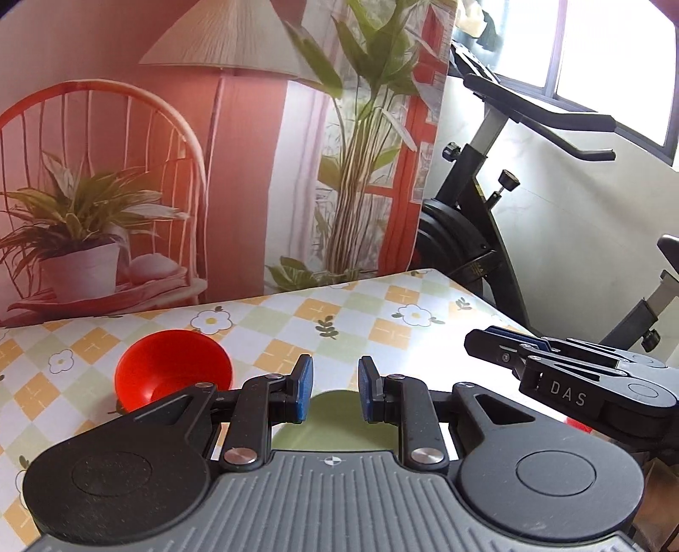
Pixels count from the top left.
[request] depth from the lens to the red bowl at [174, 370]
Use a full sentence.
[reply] In camera coordinates, the red bowl at [174, 370] has a depth of 0.306 m.
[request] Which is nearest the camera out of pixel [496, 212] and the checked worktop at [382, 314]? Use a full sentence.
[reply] The nearer to the camera, of pixel [496, 212] and the checked worktop at [382, 314], is the checked worktop at [382, 314].
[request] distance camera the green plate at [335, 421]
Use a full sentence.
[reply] From the viewpoint of this photo, the green plate at [335, 421] is 0.295 m away.
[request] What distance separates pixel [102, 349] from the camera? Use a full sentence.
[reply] The estimated depth of pixel [102, 349] from the camera is 0.321 m.
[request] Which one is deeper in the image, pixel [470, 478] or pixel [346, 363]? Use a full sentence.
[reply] Of the two, pixel [346, 363] and pixel [470, 478], the farther is pixel [346, 363].
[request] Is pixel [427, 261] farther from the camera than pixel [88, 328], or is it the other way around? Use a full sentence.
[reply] In this photo, of pixel [427, 261] and pixel [88, 328], the more distant one is pixel [427, 261].
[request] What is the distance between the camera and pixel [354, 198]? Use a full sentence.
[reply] The distance between the camera and pixel [354, 198] comes out to 0.630 m.
